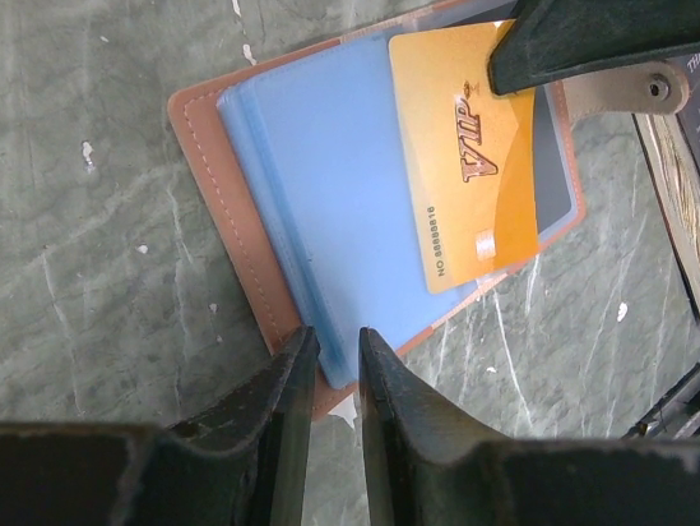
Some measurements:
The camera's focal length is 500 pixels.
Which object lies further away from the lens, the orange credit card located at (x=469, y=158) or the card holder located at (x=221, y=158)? The orange credit card is farther.
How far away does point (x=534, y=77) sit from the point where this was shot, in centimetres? Depth: 16.6 centimetres.
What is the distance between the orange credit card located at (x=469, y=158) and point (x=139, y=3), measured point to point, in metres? It comes to 0.110 metres.
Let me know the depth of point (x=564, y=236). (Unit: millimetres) Maybe 228 millimetres.
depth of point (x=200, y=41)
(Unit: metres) Around 0.131 metres.
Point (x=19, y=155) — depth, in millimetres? It's about 111 millimetres away.
